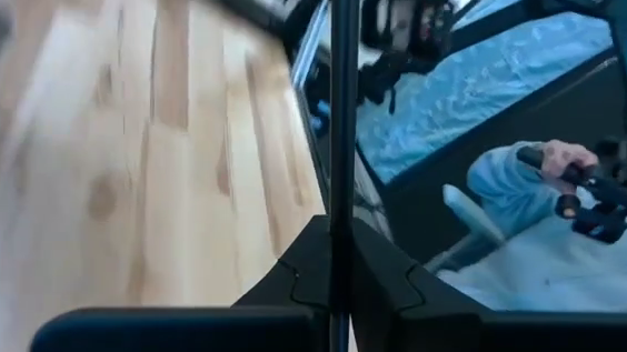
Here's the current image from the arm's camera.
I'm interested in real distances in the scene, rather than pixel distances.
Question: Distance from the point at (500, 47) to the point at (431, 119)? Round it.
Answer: 0.5 meters

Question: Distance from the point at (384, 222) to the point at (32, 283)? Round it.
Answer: 2.2 meters

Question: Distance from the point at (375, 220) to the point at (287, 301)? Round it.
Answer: 2.2 meters

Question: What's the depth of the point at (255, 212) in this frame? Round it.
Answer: 0.4 meters

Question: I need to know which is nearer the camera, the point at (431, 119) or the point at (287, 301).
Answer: the point at (287, 301)

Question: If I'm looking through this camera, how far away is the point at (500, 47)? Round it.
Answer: 2.0 meters

